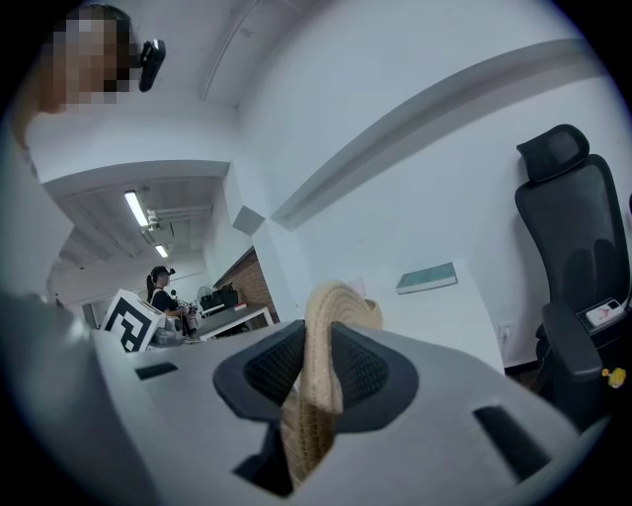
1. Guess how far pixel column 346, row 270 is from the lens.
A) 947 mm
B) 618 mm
A
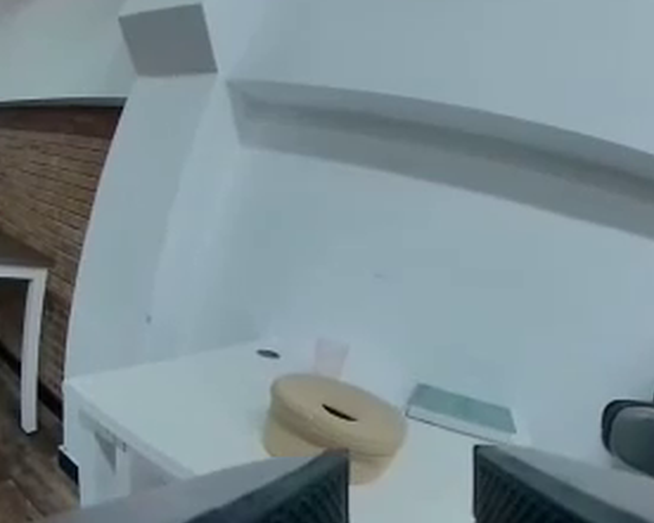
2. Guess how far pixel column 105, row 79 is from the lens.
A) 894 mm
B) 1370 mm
B
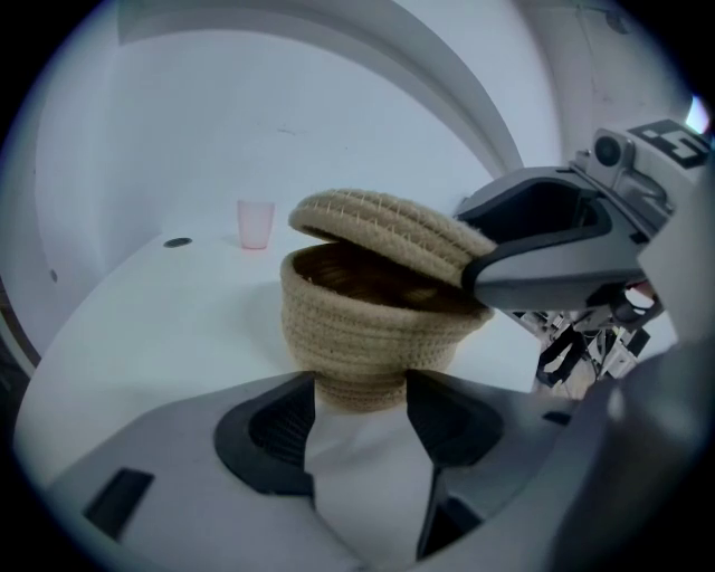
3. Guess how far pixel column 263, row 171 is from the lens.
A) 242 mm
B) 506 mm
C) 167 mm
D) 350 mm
D
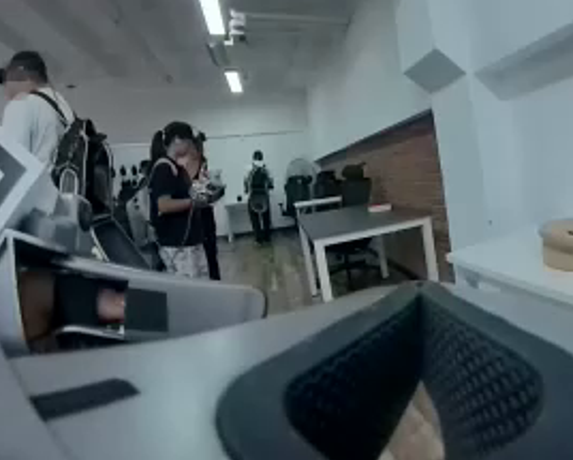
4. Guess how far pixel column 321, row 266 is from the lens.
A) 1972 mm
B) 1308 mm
A
